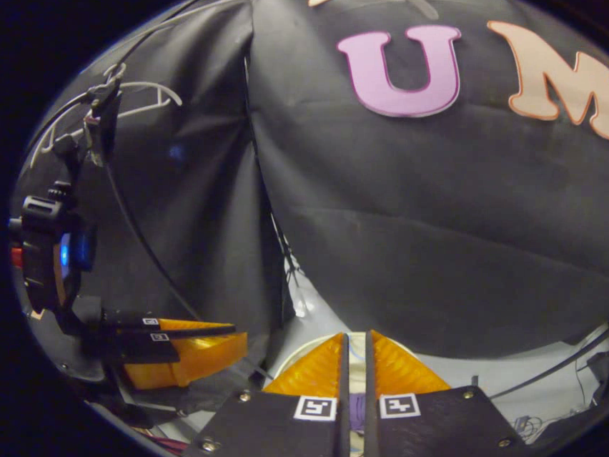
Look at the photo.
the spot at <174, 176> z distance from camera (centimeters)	52
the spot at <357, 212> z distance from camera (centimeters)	57
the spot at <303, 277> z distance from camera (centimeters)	102
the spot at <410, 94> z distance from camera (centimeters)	36
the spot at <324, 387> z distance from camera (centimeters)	7
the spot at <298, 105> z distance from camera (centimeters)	51
